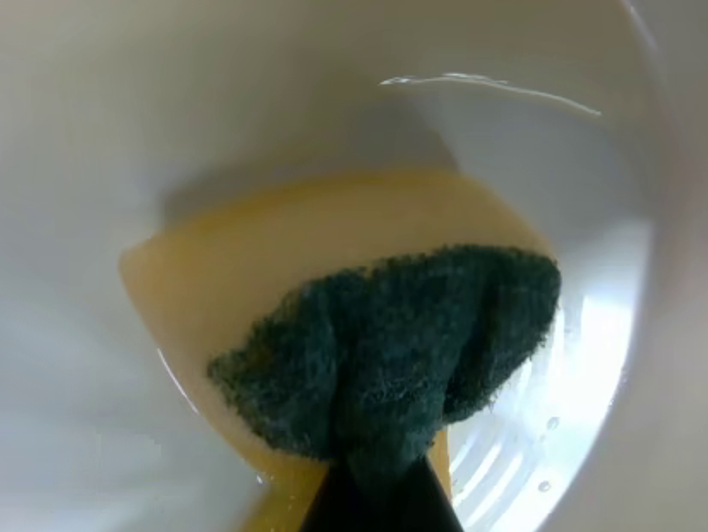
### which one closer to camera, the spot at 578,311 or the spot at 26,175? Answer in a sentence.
Pretty sure it's the spot at 26,175.

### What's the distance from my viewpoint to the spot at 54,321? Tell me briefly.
Looks like 89 millimetres.

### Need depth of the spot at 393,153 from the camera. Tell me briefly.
Somewhere near 94 millimetres.

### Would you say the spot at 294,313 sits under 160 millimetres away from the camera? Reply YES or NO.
YES

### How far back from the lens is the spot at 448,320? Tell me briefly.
78 millimetres from the camera.

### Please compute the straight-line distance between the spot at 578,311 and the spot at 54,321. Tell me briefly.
Looks like 98 millimetres.

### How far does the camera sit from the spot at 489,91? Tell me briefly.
Estimated at 93 millimetres.

